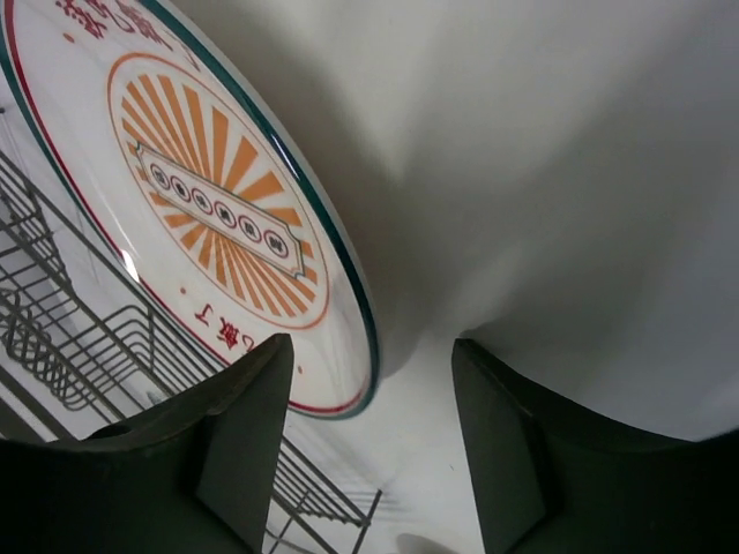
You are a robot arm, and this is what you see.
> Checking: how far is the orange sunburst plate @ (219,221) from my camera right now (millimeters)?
approximately 192 mm
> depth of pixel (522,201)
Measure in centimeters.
approximately 10.1 cm
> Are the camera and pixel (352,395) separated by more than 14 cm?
yes
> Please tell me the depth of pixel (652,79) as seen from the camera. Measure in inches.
approximately 2.9 in
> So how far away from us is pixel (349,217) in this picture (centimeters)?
approximately 14.2 cm
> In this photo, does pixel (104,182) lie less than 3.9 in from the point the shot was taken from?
no
